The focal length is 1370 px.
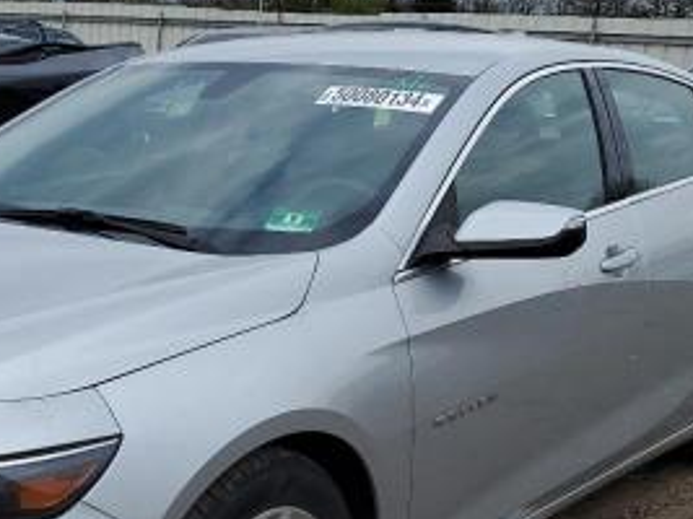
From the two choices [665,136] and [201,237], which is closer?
[201,237]

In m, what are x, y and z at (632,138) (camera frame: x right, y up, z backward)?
(0.88, 0.37, -4.48)

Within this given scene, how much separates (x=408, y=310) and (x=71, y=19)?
3266 cm

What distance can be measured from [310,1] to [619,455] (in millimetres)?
38399

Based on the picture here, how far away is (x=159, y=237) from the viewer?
329cm

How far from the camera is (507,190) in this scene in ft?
12.3

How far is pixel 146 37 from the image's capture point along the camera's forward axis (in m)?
32.3

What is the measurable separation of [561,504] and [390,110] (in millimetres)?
1272

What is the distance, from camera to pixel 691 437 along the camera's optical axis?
492 cm

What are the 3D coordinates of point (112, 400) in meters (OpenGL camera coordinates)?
(-0.43, -0.26, -2.52)

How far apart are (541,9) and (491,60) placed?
2217 inches

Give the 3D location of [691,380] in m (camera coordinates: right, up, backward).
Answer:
(1.13, -0.40, -4.69)

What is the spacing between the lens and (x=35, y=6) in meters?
35.7

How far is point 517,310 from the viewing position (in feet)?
11.8

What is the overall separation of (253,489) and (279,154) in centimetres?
113

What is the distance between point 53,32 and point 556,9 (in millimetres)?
38146

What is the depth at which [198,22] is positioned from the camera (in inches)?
1283

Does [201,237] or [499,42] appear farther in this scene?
[499,42]

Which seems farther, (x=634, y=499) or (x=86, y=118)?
(x=634, y=499)

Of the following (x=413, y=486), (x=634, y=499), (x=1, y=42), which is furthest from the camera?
(x=1, y=42)

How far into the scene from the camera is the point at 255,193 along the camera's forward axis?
11.3 feet

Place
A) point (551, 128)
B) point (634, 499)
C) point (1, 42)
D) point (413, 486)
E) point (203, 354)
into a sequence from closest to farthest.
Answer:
point (203, 354), point (413, 486), point (551, 128), point (634, 499), point (1, 42)

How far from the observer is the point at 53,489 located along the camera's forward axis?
239cm
